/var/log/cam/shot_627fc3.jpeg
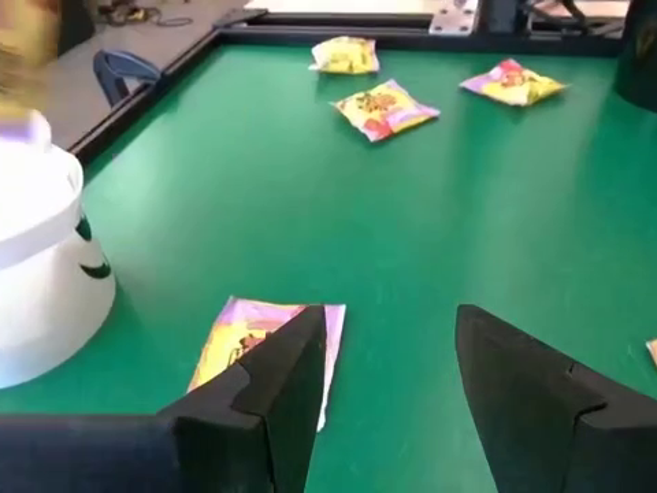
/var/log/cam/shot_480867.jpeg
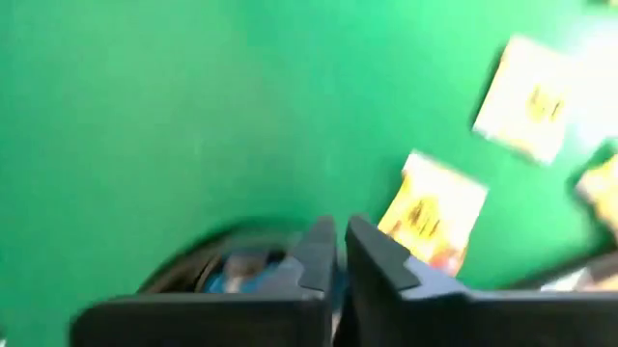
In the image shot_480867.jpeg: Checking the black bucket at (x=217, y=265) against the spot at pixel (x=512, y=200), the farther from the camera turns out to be the spot at pixel (x=512, y=200).
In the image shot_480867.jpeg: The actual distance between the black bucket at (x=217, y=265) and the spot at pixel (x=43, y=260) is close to 12.8 centimetres.
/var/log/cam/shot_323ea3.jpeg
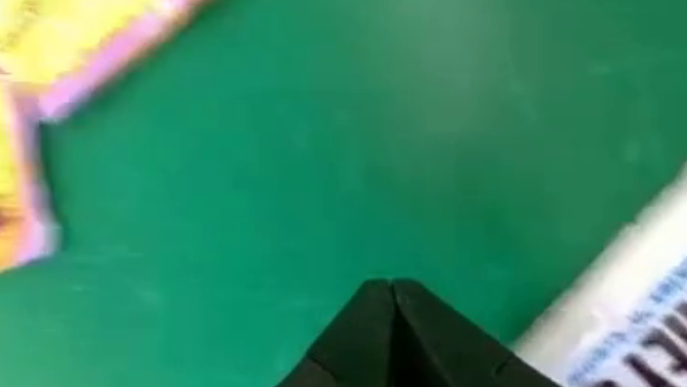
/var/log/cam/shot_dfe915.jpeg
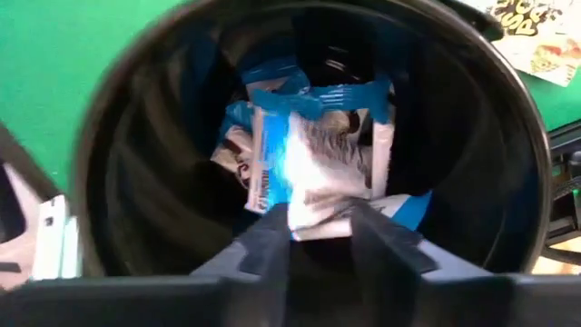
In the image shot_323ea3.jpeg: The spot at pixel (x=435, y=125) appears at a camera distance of 12.8 centimetres.
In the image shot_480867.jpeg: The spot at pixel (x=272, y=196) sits 25.1 centimetres from the camera.
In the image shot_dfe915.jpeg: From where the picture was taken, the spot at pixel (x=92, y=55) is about 18.4 centimetres away.
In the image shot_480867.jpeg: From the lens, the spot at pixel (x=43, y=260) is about 22.9 centimetres away.
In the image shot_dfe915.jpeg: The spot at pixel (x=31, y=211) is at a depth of 22.8 centimetres.
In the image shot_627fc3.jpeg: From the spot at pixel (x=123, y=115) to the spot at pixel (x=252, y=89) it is 13.8 centimetres.
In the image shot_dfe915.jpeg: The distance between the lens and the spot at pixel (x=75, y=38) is 18.0 centimetres.
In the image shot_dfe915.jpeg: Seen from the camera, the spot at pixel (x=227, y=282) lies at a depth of 3.6 centimetres.
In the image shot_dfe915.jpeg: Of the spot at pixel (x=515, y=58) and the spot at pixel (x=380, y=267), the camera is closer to the spot at pixel (x=380, y=267).
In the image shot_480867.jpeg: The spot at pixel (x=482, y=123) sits 27.3 centimetres from the camera.
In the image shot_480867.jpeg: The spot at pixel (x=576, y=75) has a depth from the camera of 28.9 centimetres.
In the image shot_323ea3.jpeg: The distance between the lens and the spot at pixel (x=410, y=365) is 8.5 centimetres.
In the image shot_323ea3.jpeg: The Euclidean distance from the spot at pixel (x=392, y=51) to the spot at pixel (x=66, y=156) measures 7.9 centimetres.
